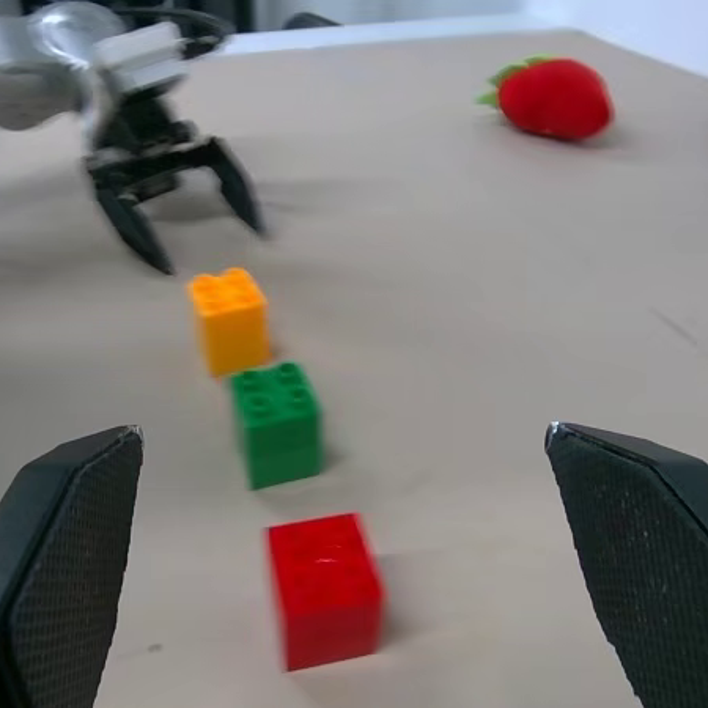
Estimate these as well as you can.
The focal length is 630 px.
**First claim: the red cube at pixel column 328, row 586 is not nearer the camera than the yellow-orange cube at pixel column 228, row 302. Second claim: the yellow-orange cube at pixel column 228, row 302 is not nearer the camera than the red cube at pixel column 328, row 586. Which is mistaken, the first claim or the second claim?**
the first claim

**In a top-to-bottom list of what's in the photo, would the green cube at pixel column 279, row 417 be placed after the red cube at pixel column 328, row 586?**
no

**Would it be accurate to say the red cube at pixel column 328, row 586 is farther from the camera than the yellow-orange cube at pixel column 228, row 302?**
no

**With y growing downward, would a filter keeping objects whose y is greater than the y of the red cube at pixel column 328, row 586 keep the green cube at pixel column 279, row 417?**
no

